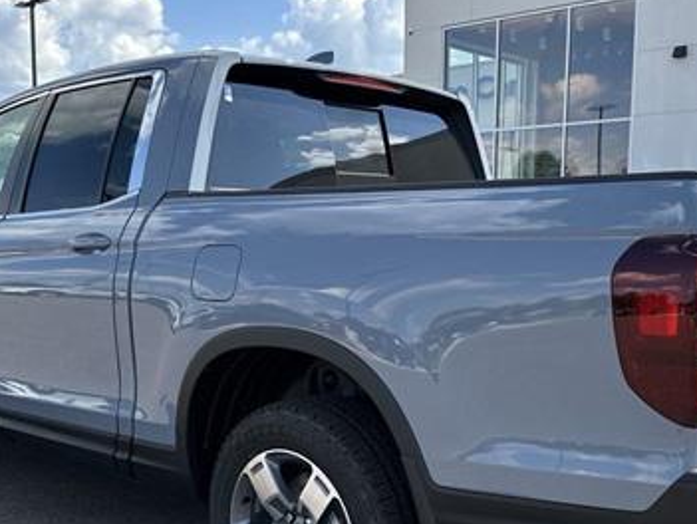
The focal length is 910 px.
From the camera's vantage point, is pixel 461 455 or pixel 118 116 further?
pixel 118 116

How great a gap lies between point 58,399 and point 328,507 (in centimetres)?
140

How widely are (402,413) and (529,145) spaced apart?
1649cm

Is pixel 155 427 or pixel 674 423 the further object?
pixel 155 427

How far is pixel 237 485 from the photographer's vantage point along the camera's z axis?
286 centimetres

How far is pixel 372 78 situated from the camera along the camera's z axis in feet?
12.7

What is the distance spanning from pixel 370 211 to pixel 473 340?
0.51m

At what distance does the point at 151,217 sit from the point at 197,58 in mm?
633

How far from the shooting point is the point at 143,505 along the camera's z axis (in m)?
4.32

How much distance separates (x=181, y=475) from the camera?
121 inches

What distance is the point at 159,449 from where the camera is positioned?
123 inches

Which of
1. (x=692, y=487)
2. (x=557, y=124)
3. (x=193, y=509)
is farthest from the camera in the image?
(x=557, y=124)

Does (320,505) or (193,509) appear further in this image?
(193,509)

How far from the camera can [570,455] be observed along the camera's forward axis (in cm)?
209

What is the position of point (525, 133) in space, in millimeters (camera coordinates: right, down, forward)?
(3534, -2538, 18345)

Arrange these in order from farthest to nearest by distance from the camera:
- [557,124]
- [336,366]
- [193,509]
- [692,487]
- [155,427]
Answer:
[557,124] → [193,509] → [155,427] → [336,366] → [692,487]

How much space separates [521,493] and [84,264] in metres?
1.92

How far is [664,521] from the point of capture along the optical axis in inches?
77.7

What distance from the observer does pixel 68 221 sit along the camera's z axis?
353 centimetres

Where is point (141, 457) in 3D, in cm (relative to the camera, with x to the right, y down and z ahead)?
(-73, 69, 319)

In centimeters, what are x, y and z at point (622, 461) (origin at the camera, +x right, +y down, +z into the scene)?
(63, 46, 203)

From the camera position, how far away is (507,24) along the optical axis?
732 inches

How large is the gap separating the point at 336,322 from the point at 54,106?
209 centimetres
